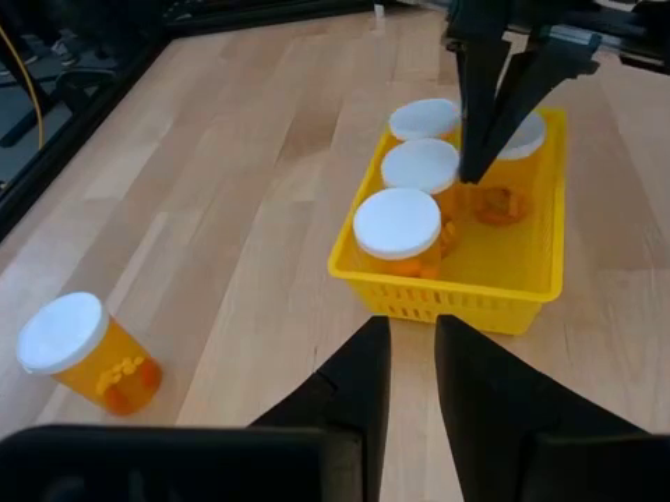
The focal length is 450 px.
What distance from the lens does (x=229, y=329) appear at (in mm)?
287

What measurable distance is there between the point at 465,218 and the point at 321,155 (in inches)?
5.69

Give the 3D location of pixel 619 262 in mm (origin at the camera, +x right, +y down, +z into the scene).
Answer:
(169, 7, 260)

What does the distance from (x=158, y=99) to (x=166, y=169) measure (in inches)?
5.73

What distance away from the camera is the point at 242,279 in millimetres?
314

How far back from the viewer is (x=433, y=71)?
0.445 meters

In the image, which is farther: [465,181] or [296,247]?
[296,247]

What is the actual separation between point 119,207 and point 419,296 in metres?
0.292

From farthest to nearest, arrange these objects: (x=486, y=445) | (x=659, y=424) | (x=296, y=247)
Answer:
(x=296, y=247), (x=659, y=424), (x=486, y=445)

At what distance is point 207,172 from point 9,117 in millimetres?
2886

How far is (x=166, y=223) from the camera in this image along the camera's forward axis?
0.371 m

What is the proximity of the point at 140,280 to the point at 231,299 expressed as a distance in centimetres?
7.9

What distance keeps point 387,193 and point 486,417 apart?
0.183m

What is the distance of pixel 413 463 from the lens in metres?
0.212

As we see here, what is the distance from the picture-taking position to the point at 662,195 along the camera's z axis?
0.936 feet

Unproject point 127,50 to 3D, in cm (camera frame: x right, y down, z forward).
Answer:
(-26.9, -26.0, 59.9)

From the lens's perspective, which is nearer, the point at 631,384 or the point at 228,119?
the point at 631,384

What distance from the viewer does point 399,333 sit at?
0.260 meters

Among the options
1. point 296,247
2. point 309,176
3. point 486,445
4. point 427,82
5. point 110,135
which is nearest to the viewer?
point 486,445

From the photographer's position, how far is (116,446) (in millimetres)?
36

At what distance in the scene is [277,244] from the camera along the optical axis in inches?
12.95

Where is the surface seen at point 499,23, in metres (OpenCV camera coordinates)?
(0.074, -0.103, 0.201)
